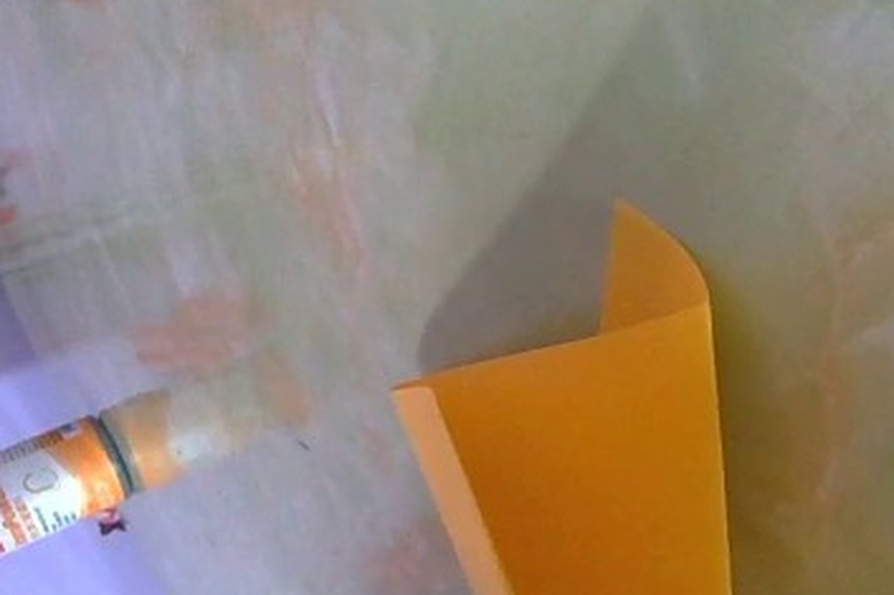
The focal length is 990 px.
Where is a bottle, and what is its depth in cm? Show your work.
Position in the image: (16, 497)
Edges: (46, 433), (83, 516)
Size in the image = √((83 − 46)² + (516 − 433)²) = 91 px
True size ≈ 5.0 cm
Depth = focal length × true size ÷ size in the image = 990 × 5.0 ÷ 91 = 54.4 cm
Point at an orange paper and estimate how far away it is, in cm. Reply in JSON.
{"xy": [573, 454], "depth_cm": 10.5}
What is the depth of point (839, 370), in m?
0.090
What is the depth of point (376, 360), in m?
0.181
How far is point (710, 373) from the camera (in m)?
0.101
